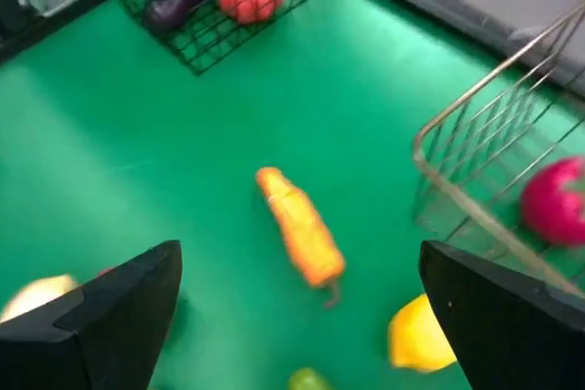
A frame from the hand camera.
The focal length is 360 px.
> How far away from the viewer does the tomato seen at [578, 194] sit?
25.7 centimetres.
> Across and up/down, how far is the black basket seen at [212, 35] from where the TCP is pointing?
Left by 9.3 centimetres, up by 8.9 centimetres.
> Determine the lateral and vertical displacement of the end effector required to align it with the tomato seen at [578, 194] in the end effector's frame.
Right by 20.6 centimetres, down by 3.2 centimetres.
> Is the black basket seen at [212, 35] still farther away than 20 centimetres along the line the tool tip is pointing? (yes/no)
Yes.
